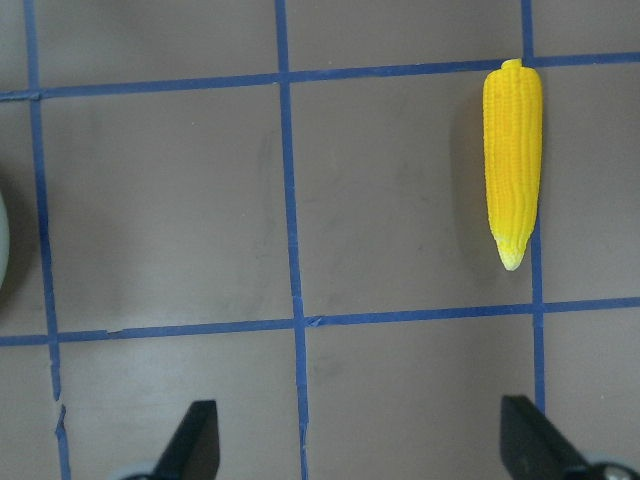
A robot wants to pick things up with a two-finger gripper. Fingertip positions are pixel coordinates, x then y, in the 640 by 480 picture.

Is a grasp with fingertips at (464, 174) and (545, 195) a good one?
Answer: Yes

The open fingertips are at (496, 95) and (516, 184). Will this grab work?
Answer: No

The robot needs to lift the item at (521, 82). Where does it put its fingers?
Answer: [[464, 142], [548, 140]]

